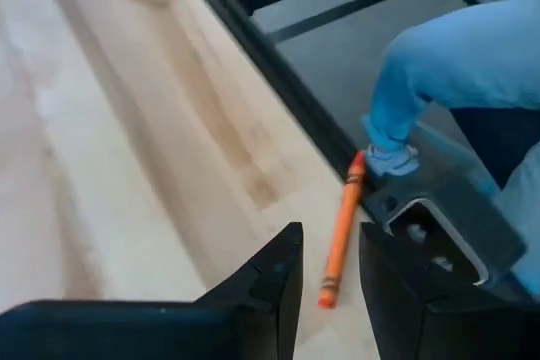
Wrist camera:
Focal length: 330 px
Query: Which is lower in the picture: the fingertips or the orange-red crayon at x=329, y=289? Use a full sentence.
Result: In the picture, the orange-red crayon at x=329, y=289 appears lower than the fingertips.
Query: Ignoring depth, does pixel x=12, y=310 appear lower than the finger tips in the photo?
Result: Yes.
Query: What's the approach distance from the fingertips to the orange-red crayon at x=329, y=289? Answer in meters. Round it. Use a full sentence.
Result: Counting only the direction the gripper points, the orange-red crayon at x=329, y=289 is ahead of the jaw tips by 0.04m.
